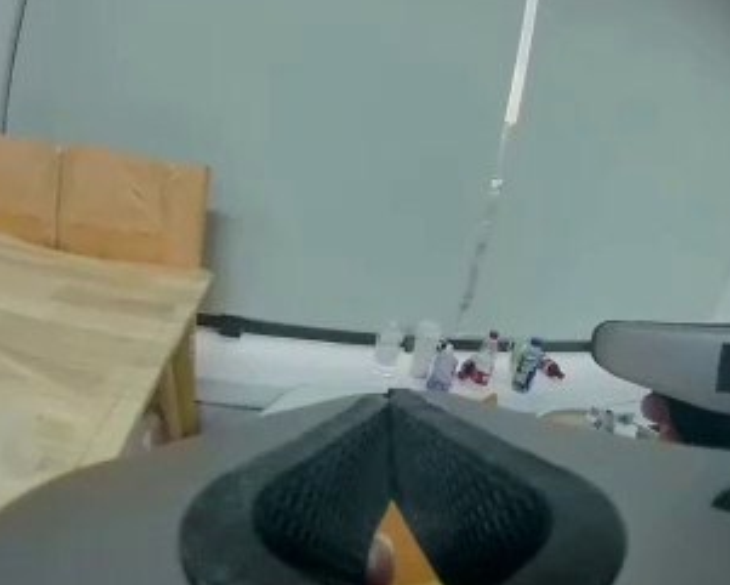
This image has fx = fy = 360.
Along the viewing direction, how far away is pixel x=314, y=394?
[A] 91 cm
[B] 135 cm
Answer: A
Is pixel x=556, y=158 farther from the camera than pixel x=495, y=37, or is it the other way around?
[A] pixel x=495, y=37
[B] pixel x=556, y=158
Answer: B
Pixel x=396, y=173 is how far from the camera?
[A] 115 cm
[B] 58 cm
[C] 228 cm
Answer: A
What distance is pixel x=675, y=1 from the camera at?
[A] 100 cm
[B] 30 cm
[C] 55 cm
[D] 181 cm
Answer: A
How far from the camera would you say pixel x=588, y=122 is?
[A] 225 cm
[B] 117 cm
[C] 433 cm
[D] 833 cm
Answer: B
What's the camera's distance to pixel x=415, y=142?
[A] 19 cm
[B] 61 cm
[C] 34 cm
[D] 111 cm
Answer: D
